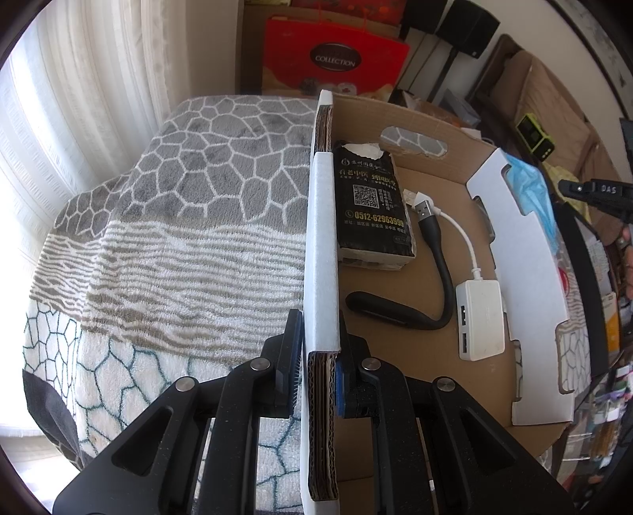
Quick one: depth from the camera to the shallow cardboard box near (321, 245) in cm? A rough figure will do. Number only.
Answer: 9
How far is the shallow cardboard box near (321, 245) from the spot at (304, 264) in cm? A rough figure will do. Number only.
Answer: 7
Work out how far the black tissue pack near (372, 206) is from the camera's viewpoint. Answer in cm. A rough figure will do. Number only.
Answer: 15
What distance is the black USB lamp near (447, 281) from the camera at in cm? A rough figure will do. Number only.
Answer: 15
